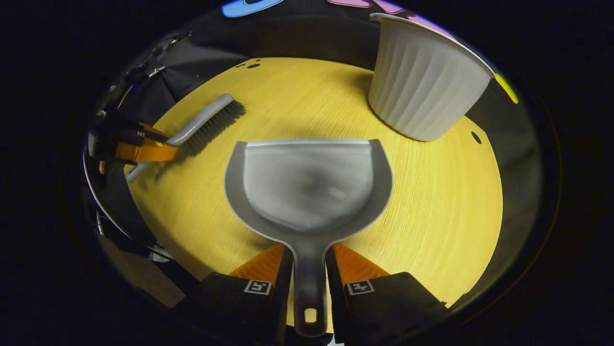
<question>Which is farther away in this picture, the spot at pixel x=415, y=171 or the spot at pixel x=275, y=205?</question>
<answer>the spot at pixel x=415, y=171</answer>
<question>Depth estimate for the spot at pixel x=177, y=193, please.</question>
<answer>7.7 inches</answer>
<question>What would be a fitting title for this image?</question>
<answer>Gripper at a Cleaning Task</answer>
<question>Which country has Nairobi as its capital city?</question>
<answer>Kenya</answer>
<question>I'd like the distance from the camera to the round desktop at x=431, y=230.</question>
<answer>6.1 inches</answer>
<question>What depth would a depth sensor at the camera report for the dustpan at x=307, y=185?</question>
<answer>6.8 inches</answer>
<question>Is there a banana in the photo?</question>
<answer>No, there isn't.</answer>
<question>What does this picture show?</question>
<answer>A wide-angle view of a gripper with black and orange fingers at a grey dustpan, with a brush and a ribbed pale bin nearby on a yellow surface.</answer>
